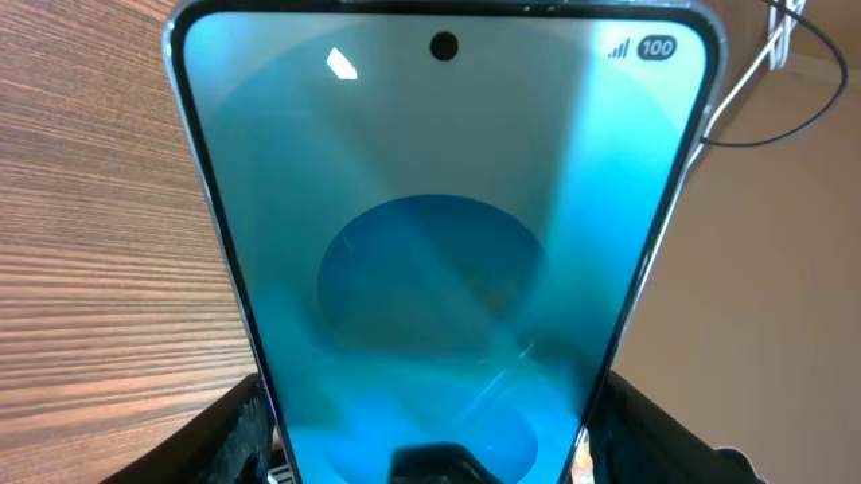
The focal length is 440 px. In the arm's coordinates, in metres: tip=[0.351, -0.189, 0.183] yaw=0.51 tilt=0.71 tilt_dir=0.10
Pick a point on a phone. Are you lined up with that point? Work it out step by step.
Phone: pixel (444, 143)
Where the gripper would land, going straight down: (427, 397)
Gap right in the image ~ 0.007 m
Gap up in the image ~ 0.056 m
Image right, in the arm's axes = (cos(yaw), sin(yaw)) = (cos(0.51), sin(0.51)) = (0.873, 0.488)
Image up, in the arm's axes = (-sin(yaw), cos(yaw)) = (-0.488, 0.873)
Move = gap right * image right + gap up * image up = 0.007 * (0.873, 0.488) + 0.056 * (-0.488, 0.873) = (-0.021, 0.052) m
Target = tip + move = (0.351, -0.189) + (-0.021, 0.052) = (0.330, -0.137) m
Length of the move = sqrt((-0.021)**2 + 0.052**2) = 0.056 m
Lined up (within 0.02 m)? 0.056 >= 0.02, so no
